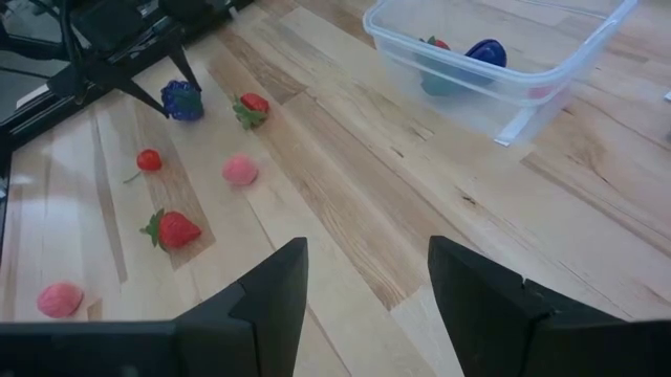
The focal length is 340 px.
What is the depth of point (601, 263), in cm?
21.5
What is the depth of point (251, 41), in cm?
50.9
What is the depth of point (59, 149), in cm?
49.5
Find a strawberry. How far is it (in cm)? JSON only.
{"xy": [171, 229], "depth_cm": 30.6}
